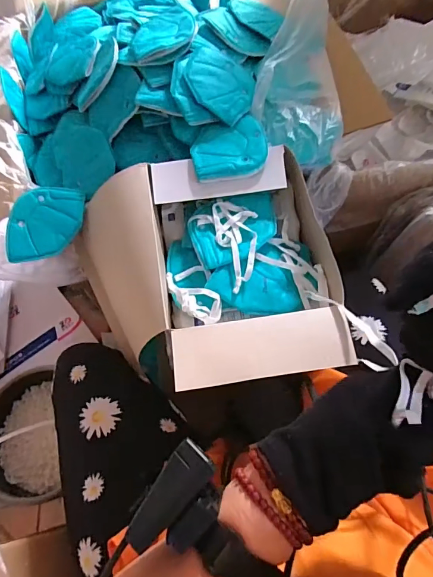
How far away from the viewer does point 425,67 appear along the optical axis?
0.696m

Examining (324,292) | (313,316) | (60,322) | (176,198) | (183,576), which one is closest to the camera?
(183,576)

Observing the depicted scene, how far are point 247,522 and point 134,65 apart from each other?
2.003ft

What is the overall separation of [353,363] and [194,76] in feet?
1.470

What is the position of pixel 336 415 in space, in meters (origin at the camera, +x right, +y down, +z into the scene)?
(0.082, 0.087, 0.271)

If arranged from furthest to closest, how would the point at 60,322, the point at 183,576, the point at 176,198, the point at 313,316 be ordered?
the point at 60,322
the point at 176,198
the point at 313,316
the point at 183,576

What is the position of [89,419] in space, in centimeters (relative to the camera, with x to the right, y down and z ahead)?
(-15.4, 15.9, 48.2)

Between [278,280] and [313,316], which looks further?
[278,280]

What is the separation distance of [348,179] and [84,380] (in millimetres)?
469

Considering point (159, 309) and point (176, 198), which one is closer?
point (159, 309)

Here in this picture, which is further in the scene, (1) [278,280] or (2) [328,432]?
(1) [278,280]

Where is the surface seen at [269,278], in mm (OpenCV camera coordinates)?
(65, -12, 486)

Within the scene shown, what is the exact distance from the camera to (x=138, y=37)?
614 mm

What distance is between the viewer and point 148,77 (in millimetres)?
580

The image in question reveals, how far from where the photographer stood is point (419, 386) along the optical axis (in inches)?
10.96

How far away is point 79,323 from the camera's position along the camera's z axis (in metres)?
1.033

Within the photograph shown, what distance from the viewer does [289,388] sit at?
1.715 feet

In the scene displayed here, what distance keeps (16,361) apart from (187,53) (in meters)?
0.801

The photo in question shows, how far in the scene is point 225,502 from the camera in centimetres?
27.2

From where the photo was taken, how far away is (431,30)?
0.744 meters

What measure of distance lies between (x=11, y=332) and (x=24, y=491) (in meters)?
0.426

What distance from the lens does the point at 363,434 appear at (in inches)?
10.54

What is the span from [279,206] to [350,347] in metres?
0.246
